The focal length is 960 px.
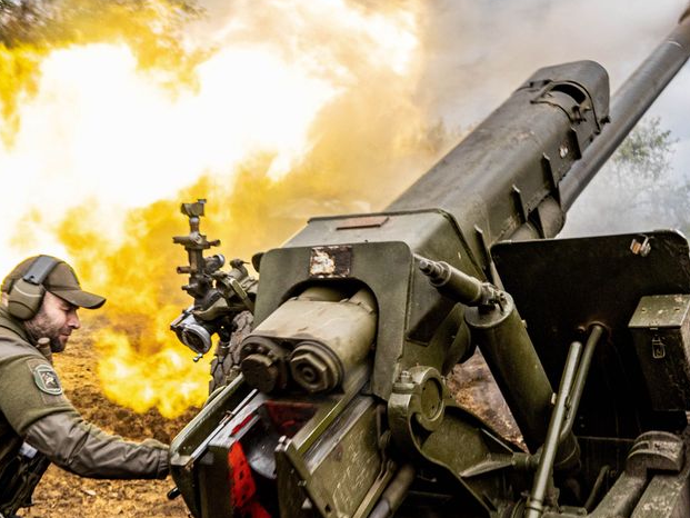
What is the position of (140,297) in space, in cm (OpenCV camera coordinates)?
(-168, 32, 804)

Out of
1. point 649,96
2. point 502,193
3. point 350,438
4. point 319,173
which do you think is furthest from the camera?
point 319,173

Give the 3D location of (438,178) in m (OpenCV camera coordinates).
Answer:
(0.40, -0.34, 4.09)

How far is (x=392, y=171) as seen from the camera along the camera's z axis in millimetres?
10865

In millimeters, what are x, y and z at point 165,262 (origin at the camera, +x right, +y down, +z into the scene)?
(-1843, 50, 10012)

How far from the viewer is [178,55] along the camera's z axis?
23.8ft

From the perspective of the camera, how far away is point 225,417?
120 inches

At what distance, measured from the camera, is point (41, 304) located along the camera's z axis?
11.0 ft

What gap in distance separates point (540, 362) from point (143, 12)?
200 inches

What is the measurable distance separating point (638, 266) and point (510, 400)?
0.69 metres

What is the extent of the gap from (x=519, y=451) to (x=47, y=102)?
15.3ft

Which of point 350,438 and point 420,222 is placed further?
point 420,222

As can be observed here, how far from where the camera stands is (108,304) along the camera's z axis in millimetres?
9225

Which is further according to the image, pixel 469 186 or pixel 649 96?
pixel 649 96

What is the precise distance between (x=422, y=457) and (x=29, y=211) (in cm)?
461

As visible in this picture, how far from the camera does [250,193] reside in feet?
27.2

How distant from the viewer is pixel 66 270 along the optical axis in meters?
3.45

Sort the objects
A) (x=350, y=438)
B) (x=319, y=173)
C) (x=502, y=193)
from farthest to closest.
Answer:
(x=319, y=173) → (x=502, y=193) → (x=350, y=438)

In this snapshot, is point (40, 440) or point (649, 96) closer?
point (40, 440)

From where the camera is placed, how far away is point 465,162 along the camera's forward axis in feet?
14.0

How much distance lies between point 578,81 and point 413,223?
2.00m

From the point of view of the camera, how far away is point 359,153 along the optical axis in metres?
10.1

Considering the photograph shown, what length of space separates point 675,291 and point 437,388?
1025 mm
